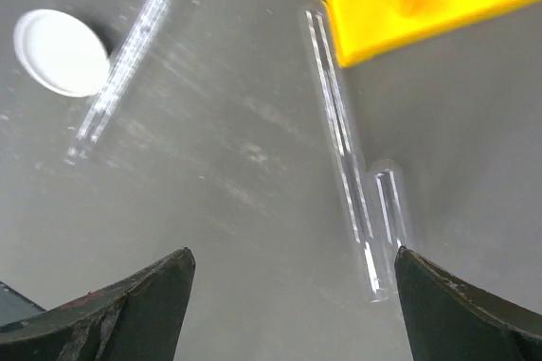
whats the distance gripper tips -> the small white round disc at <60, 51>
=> 20.8 centimeters
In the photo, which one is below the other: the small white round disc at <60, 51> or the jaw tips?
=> the jaw tips
